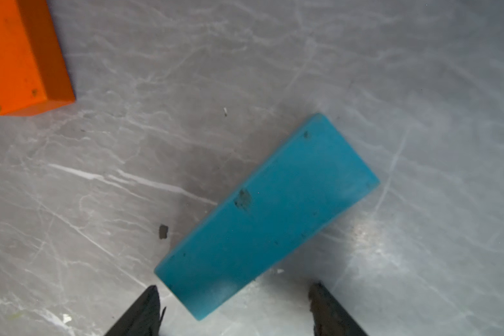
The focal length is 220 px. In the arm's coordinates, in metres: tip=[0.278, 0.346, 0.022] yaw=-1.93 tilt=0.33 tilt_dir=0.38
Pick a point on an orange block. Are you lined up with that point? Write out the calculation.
Orange block: at (5, 13)
Spot straight below the gripper: (241, 283)
Offset right in the picture ≈ -0.089 m
Offset up in the picture ≈ 0.107 m
Picture right, in the arm's axes = (cos(yaw), sin(yaw)) = (cos(-1.93), sin(-1.93)) = (-0.352, -0.936)
Picture up, in the arm's axes = (-sin(yaw), cos(yaw)) = (0.936, -0.352)
Move = offset right × picture right + offset up × picture up = -0.089 × (-0.352, -0.936) + 0.107 × (0.936, -0.352) = (0.131, 0.046) m
Goal = tip + move = (0.278, 0.346) + (0.131, 0.046) = (0.409, 0.392) m
Distance to move = √(0.131² + 0.046²) = 0.139 m
Lined up (within 0.02 m)? 0.139 ≥ 0.02, so no
